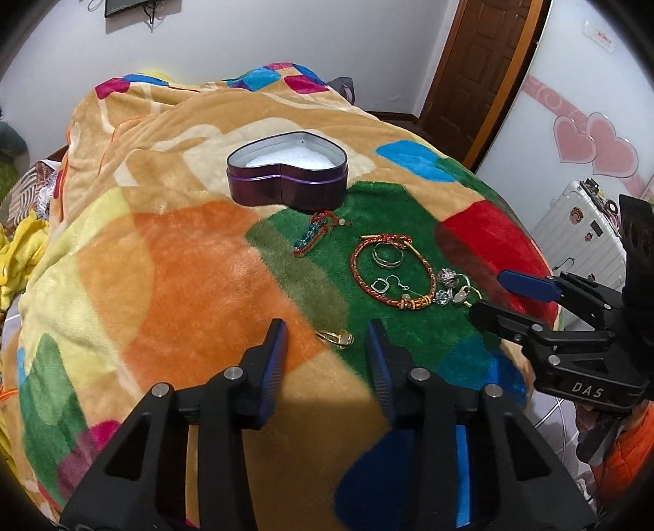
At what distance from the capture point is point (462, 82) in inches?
52.60

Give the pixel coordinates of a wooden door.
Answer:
(478, 61)

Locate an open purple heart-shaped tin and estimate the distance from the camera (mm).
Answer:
[287, 176], 177 mm

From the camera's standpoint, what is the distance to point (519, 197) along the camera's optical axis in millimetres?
877

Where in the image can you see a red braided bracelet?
(393, 272)

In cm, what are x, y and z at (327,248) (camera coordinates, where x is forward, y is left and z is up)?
(17.2, 0.0, 1.0)

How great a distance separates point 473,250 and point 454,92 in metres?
2.026

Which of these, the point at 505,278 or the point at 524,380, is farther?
the point at 505,278

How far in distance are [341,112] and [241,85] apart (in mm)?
469

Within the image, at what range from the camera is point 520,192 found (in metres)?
0.863

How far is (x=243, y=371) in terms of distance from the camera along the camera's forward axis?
0.258 feet

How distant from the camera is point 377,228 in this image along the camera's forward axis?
0.188 metres

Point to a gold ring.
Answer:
(337, 338)

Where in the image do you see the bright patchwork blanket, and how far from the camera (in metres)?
[184, 266], 0.115 metres

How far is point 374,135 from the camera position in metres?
0.306

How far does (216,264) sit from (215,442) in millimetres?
93

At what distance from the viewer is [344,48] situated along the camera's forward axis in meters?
1.183

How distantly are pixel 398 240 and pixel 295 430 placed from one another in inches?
5.70

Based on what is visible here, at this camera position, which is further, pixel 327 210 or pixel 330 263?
pixel 327 210

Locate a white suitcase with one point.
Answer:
(581,229)

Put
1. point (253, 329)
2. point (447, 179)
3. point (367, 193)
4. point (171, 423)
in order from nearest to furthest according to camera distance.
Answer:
point (171, 423), point (253, 329), point (367, 193), point (447, 179)

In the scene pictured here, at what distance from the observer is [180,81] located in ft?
2.998

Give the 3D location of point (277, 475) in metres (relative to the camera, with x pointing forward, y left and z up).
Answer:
(0.073, 0.020, -0.085)
